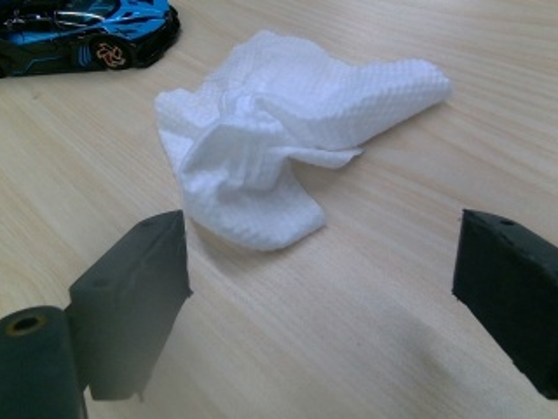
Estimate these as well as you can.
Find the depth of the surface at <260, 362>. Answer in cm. 13.2 cm
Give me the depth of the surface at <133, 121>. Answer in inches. 8.4 in
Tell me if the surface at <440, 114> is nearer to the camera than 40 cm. Yep
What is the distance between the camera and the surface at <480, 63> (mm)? 198 mm
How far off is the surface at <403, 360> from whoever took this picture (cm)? 12.5 cm
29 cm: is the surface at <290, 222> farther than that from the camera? Nope
